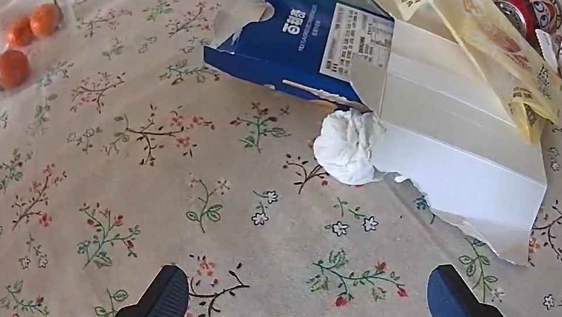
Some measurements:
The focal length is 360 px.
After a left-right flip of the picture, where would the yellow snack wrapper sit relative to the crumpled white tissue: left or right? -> left
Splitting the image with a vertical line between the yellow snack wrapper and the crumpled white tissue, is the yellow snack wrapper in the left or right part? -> right
